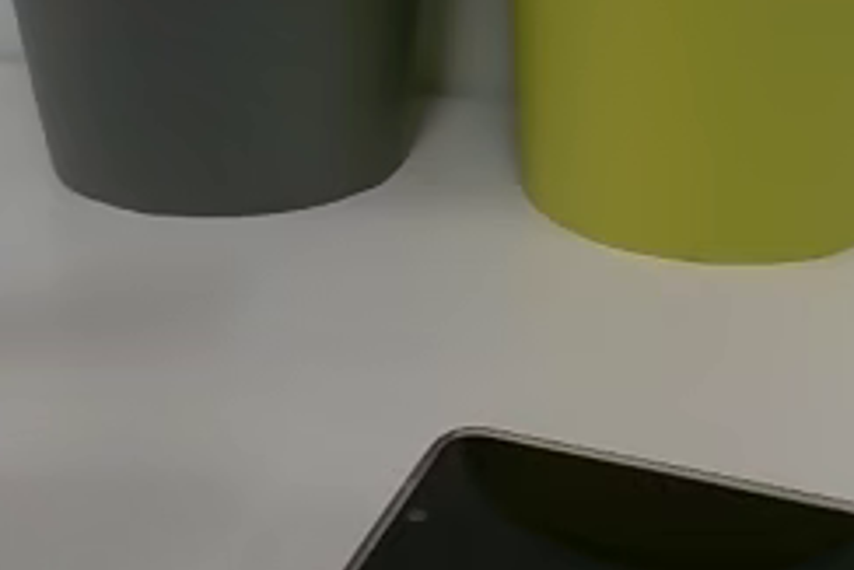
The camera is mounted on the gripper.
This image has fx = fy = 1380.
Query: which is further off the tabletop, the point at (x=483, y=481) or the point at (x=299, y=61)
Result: the point at (x=299, y=61)
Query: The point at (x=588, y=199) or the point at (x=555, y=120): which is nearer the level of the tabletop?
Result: the point at (x=588, y=199)
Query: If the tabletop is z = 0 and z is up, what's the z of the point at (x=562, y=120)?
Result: around 4.5 centimeters
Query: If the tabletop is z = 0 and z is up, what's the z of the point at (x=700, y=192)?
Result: around 2.9 centimeters
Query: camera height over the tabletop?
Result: around 21.9 centimeters
